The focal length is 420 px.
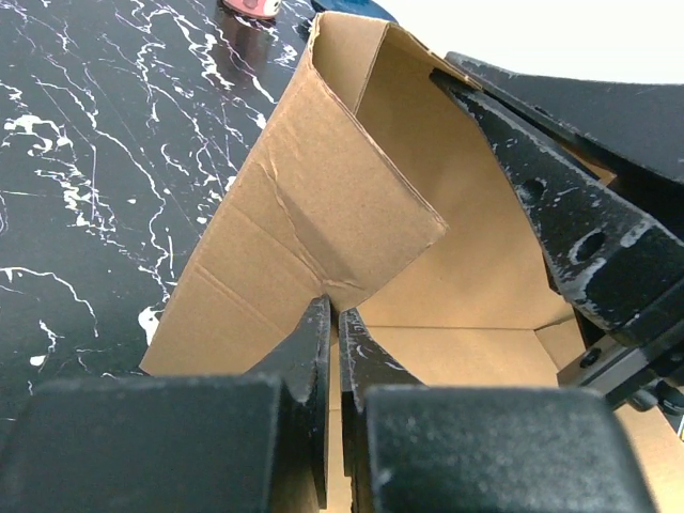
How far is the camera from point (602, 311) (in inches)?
3.24

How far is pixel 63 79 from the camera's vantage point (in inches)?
13.59

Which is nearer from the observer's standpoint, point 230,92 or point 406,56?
point 406,56

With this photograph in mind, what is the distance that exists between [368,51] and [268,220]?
62 mm

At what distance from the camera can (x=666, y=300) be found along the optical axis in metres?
0.076

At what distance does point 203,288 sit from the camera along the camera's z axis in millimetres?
167

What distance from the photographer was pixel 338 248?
0.425 ft

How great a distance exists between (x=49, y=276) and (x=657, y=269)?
27.7cm

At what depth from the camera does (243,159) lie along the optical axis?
36.6 cm

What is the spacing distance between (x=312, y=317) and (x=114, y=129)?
0.985 ft

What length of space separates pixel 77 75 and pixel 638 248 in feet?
1.406

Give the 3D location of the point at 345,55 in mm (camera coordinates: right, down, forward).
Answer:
(1, -67, 136)

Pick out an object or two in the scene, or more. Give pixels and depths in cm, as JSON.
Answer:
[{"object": "paper box", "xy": [320, 204], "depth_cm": 12.7}]

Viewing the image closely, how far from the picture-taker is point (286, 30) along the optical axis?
581mm

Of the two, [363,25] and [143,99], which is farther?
[143,99]

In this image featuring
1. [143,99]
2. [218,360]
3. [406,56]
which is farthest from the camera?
[143,99]

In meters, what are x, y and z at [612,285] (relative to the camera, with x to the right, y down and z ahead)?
(0.052, 0.005, 0.080)

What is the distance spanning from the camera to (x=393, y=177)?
0.112m
